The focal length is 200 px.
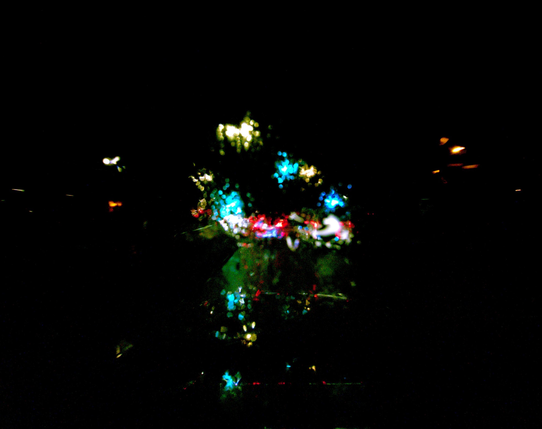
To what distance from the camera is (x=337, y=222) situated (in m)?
8.43

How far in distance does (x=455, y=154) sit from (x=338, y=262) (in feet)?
40.5

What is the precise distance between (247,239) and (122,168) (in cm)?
1823

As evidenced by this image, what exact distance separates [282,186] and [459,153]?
4575 centimetres

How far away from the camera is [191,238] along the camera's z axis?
580 inches

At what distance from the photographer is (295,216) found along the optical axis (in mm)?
53570

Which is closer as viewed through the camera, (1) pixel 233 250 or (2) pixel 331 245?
(2) pixel 331 245

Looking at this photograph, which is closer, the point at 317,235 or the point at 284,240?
the point at 317,235

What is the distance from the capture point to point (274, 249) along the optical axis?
10.2 m

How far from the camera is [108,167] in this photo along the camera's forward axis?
20.4 meters

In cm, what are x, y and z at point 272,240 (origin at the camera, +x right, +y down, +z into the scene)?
(-14, 136, 1027)

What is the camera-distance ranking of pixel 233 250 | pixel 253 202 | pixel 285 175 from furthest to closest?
1. pixel 253 202
2. pixel 285 175
3. pixel 233 250

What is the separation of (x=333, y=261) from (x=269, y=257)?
3.30m

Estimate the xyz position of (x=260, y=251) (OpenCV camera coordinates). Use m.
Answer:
(-0.71, 1.89, 10.20)

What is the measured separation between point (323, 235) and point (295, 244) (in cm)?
288

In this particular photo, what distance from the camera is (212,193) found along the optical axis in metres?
32.3

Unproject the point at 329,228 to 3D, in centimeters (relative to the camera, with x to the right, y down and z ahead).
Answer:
(226, 62, 839)

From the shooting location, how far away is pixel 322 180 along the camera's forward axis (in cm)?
1694

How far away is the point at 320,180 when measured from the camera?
1709 centimetres

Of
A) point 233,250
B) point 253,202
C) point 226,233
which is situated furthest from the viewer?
point 253,202

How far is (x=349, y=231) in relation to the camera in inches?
335

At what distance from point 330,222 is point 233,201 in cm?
951
